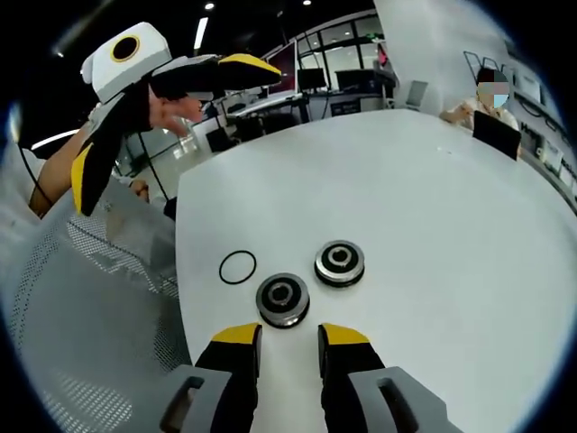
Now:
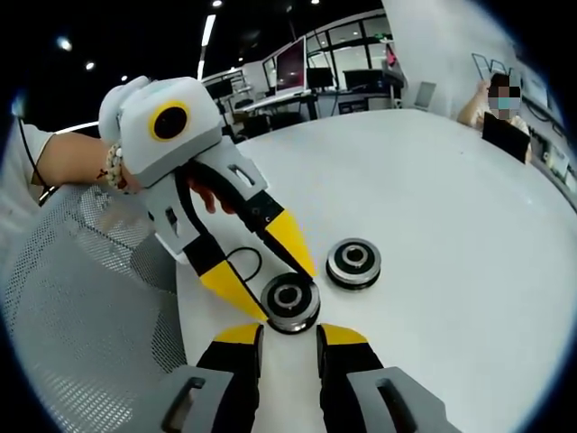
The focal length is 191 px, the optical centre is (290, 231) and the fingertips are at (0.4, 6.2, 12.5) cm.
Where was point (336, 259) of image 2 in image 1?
[323, 260]
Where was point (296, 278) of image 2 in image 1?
[287, 277]
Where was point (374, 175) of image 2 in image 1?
[362, 178]
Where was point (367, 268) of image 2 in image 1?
[351, 267]
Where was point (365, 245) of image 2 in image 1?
[349, 246]
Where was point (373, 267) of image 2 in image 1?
[357, 266]
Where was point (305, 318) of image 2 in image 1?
[297, 313]
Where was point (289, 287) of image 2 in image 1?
[282, 285]
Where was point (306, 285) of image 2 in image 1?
[296, 284]
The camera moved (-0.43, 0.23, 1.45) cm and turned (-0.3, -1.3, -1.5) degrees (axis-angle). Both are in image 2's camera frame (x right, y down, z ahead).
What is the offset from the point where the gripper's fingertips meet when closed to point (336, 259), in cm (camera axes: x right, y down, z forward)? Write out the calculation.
In image 1: (323, 260)
Lens distortion: small
With the camera's turn undone = (323, 260) rotated by (0.3, 1.3, 1.5) degrees = (327, 260)
Parallax in x = 327 - 336 = -9 px, too small to triangulate
Estimated depth ≈ 14.4 cm
Right of the camera ≈ 3.6 cm
Down from the camera ≈ 2.2 cm
From the fingertips = (right, down, depth) - fingertips = (3.6, 2.2, 14.4) - (0.4, 6.2, 12.5) = (3.2, -4.0, 1.9) cm
If I closed now, would that point be between the fingertips? no
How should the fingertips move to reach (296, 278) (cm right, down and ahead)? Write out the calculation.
In image 1: (287, 277)
Lens distortion: small
With the camera's turn undone = (287, 277) rotated by (0.3, 1.3, 1.5) degrees = (290, 276)
Parallax in x = 290 - 296 = -6 px, too small to triangulate
Estimated depth ≈ 13.6 cm
Right of the camera = (x - centre x) × depth / focal length = (296 - 290) × 13.6 / 191 = 0.4 cm
Down from the camera = (y - centre y) × depth / focal length = (278 - 231) × 13.6 / 191 = 3.3 cm
From the fingertips = (right, down, depth) - fingertips = (0.4, 3.3, 13.6) - (0.4, 6.2, 12.5) = (0.0, -2.9, 1.1) cm
If I closed now, would that point be between the fingertips? no
